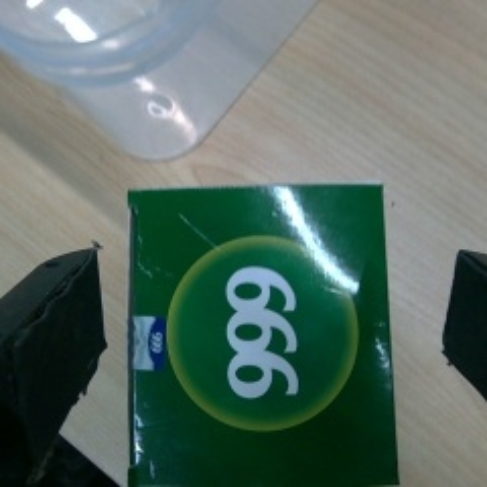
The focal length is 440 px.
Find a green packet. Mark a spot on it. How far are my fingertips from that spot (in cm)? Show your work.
Where the fingertips would meet: at (269, 269), depth ≈ 11.2 cm
Green packet: at (260, 339), depth ≈ 12.2 cm
Forward = object depth - fingertip depth = 12.2 - 11.2 = 1.0 cm
Right of the fingertips ≈ -0.2 cm
Down from the fingertips ≈ 2.0 cm
Total distance = √(forward² + right² + down²) = √(1.0² + (-0.2)² + 2.0²) = 2.2 cm
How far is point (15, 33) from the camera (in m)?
0.220
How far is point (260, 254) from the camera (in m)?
0.125
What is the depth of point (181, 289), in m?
0.125
